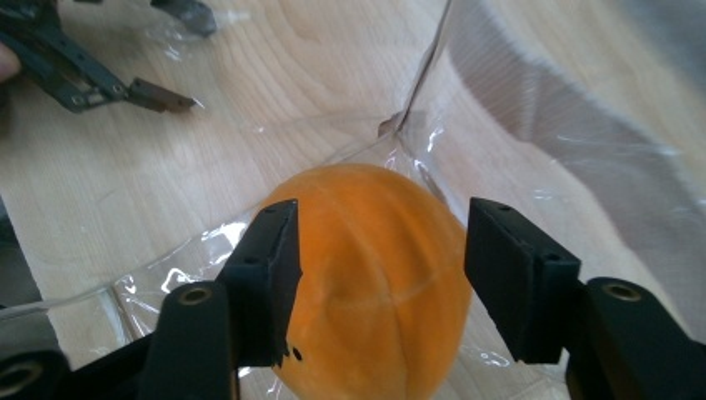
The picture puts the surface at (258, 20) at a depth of 27.9 centimeters.
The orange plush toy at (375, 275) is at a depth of 13.0 centimeters.
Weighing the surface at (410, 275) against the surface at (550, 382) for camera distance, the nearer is the surface at (410, 275).
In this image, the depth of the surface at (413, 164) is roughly 26.5 centimeters.
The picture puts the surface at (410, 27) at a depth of 28.0 centimeters.
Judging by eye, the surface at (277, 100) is 27.1 centimeters from the camera.
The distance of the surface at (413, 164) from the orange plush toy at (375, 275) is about 15.0 centimeters.
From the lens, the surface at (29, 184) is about 26.1 centimeters away.
